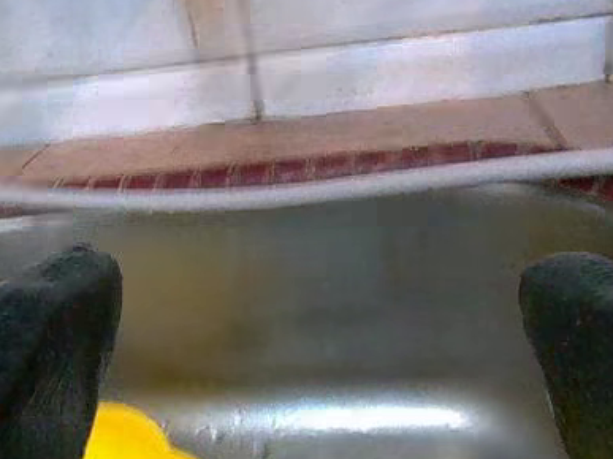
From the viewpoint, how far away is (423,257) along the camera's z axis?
0.990 feet

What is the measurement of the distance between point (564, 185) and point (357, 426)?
16.7 cm

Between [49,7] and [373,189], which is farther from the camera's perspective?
[49,7]

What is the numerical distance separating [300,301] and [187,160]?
97mm

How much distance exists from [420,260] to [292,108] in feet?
0.423

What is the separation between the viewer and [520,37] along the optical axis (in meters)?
0.351

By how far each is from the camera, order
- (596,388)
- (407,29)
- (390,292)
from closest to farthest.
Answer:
(596,388), (390,292), (407,29)

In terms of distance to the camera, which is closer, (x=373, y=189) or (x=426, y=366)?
(x=373, y=189)

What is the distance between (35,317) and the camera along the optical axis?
0.229 ft

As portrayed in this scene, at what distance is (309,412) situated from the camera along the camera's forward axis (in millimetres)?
349

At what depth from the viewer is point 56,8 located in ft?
1.177

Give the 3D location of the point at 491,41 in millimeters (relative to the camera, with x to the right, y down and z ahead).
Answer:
(101, -103, 353)

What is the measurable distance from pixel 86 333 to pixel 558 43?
33.6cm

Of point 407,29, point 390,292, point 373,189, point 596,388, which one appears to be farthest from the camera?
point 407,29

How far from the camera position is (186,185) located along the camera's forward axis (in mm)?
312

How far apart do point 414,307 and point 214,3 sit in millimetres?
199

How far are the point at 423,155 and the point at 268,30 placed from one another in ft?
0.405

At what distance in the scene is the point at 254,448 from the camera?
34.3 centimetres

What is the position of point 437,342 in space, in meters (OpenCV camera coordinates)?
(0.067, 0.058, 0.323)

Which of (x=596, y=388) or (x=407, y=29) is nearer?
(x=596, y=388)

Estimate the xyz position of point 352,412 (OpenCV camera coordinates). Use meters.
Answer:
(0.025, 0.100, 0.345)

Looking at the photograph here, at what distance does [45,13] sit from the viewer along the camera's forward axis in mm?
360

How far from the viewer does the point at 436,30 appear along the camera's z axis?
13.89 inches
